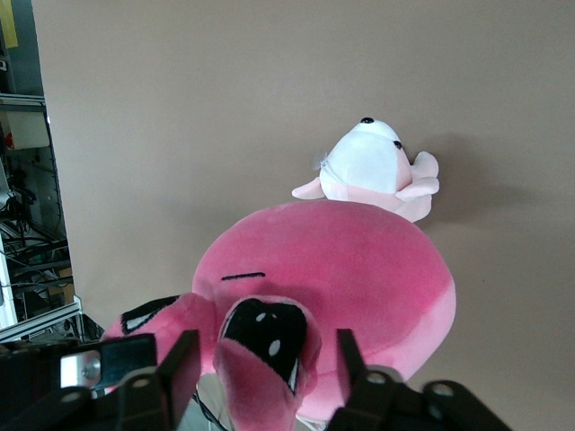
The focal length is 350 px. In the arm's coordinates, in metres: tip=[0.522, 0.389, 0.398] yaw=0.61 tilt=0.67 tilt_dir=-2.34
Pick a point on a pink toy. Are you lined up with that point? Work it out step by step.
Pink toy: at (300, 271)
Spot straight below the gripper: (266, 343)
Offset right in the image ≈ -0.010 m (as if seen from straight overhead; perspective puts the point's pixel right of the landing spot)
Offset up in the image ≈ 0.020 m
Image right, in the arm's axes = (cos(yaw), sin(yaw)) = (cos(0.61), sin(0.61)) = (0.820, 0.573)
Image up, in the arm's axes = (-sin(yaw), cos(yaw)) = (-0.573, 0.820)
Move = offset right · image right + offset up · image up = -0.010 · (0.820, 0.573) + 0.020 · (-0.573, 0.820) = (-0.020, 0.011) m
Goal = tip + move = (0.522, 0.389) + (-0.020, 0.011) = (0.502, 0.400) m
Length of the move = √((-0.020)² + 0.011²) = 0.023 m
Lined up (within 0.02 m)? 0.023 ≥ 0.02, so no
